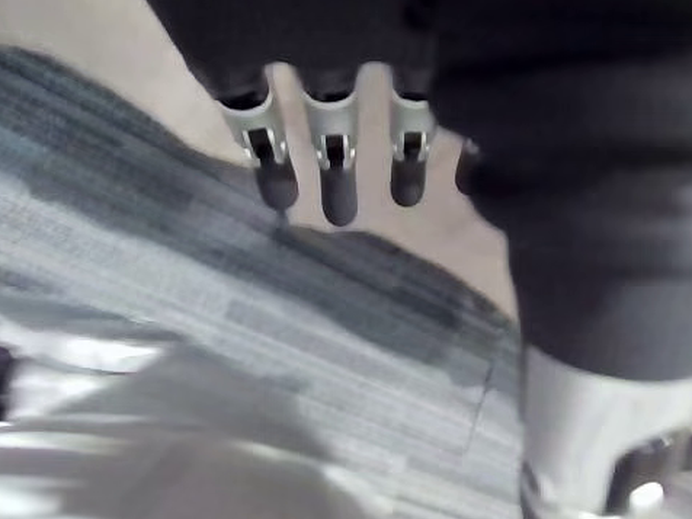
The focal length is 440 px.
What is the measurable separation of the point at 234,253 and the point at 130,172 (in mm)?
160

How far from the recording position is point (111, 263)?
541mm

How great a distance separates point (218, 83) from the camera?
0.299ft

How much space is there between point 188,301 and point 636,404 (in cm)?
56.1

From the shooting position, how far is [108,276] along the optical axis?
53.8 centimetres

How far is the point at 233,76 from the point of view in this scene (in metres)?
0.087

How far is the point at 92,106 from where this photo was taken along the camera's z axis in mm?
558

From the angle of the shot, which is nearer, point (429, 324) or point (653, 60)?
point (653, 60)

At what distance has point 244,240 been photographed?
0.606 metres

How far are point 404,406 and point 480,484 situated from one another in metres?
0.190

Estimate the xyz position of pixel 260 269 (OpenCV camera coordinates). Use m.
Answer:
(-0.116, 0.014, 0.608)

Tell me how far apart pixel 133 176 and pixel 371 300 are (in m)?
0.361

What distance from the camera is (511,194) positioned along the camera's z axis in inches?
2.37

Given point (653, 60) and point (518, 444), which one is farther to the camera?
point (518, 444)

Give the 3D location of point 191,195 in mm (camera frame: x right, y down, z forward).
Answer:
(-202, -83, 588)

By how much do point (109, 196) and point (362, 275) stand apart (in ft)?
1.142

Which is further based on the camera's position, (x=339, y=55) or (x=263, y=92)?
(x=263, y=92)

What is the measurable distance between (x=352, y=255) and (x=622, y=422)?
0.601 metres

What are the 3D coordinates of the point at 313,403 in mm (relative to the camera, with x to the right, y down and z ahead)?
(-45, 201, 609)

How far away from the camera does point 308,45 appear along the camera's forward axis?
0.073 m

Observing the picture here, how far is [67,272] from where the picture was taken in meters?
0.523

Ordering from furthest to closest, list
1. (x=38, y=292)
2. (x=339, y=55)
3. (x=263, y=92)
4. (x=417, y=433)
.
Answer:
(x=417, y=433), (x=38, y=292), (x=263, y=92), (x=339, y=55)

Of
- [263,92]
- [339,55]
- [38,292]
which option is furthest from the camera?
[38,292]
